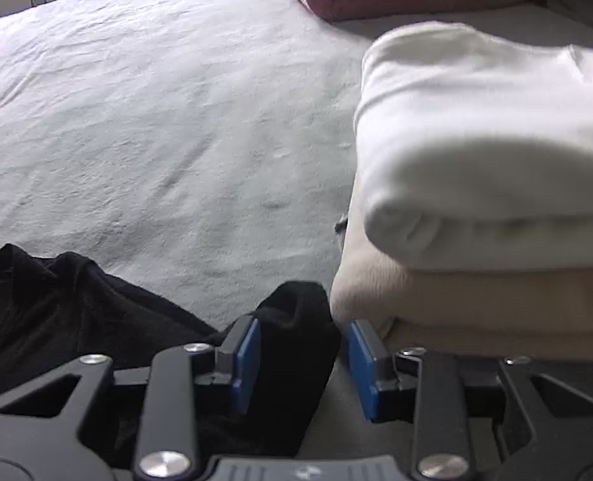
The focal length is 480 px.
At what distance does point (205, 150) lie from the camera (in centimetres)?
39.6

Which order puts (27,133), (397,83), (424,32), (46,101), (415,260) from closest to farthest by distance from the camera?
(415,260) → (397,83) → (424,32) → (27,133) → (46,101)

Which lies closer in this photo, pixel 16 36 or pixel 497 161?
pixel 497 161

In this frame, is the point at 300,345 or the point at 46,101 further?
the point at 46,101

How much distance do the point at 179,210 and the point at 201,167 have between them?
57 mm

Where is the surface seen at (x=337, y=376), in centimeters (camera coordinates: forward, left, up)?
(22.9, -2.0, -6.8)

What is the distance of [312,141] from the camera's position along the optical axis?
1.284 ft

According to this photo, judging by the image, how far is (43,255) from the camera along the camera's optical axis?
0.309 meters

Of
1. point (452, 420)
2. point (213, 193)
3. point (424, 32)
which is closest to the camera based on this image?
point (452, 420)

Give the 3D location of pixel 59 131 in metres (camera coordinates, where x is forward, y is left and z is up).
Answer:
(0.454, 0.254, 0.113)

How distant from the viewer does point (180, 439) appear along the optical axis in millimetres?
67

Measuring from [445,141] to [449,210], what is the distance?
0.93 inches

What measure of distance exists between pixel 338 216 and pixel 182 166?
0.142 metres

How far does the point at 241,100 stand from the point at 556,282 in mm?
374

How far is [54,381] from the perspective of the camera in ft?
0.263

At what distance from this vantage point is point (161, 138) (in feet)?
1.369

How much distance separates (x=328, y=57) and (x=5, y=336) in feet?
1.480

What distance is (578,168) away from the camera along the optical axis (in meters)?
0.139

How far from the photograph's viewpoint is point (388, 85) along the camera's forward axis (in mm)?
219

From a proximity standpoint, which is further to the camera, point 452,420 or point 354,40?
point 354,40

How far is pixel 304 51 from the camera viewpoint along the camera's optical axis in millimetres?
556

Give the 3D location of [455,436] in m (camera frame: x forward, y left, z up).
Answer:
(0.066, -0.024, -0.031)

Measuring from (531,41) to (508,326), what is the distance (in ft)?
1.776
